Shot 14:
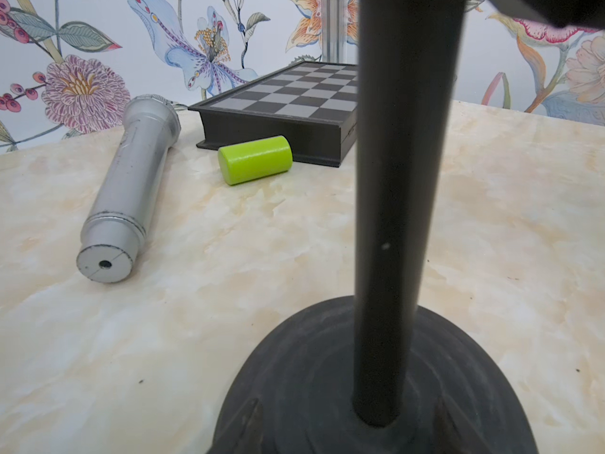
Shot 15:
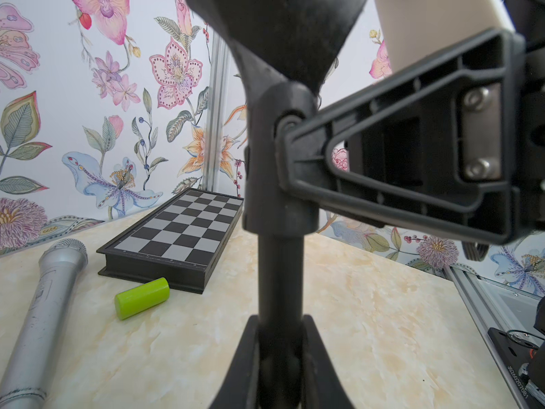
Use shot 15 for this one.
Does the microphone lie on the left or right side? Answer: Left.
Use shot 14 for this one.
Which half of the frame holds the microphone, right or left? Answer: Left.
